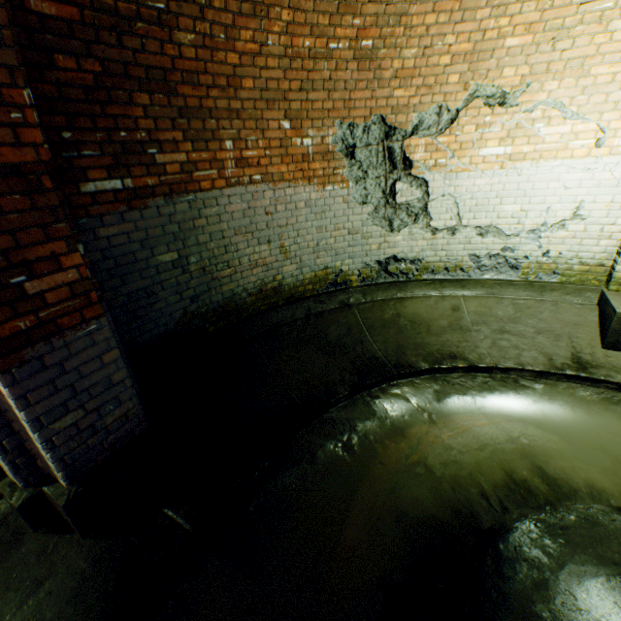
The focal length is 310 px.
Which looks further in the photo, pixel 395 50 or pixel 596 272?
pixel 596 272

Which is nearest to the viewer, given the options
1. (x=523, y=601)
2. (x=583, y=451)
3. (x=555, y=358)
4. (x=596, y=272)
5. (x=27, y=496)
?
(x=523, y=601)

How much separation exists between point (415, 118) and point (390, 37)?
3.03ft

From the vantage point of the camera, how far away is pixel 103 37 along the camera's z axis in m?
2.30

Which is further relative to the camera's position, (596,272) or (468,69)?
(596,272)

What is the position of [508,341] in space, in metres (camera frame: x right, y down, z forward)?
(2.70, 0.42, 4.23)

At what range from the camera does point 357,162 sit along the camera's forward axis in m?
4.17

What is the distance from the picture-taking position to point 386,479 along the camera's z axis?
2.74m

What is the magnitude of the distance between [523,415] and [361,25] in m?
4.45

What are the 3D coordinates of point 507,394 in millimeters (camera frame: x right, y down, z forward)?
(2269, 965, 3568)

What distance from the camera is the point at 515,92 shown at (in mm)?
3734

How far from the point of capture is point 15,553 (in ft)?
7.02

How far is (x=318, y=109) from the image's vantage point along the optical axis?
371 cm

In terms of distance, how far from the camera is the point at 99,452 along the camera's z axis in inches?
94.0

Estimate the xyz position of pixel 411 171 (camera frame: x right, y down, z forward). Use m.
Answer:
(1.41, -1.93, 4.31)

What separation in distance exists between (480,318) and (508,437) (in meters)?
1.99

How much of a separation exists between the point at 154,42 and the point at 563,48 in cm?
417

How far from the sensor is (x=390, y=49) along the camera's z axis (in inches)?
138

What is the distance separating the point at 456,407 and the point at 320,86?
3.95 metres

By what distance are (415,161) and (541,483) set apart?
3893 millimetres

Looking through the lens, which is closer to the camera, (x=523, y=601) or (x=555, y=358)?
(x=523, y=601)

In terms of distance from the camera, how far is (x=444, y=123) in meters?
4.02

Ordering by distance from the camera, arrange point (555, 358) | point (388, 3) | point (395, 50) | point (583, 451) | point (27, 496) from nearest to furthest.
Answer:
point (27, 496) < point (583, 451) < point (388, 3) < point (395, 50) < point (555, 358)
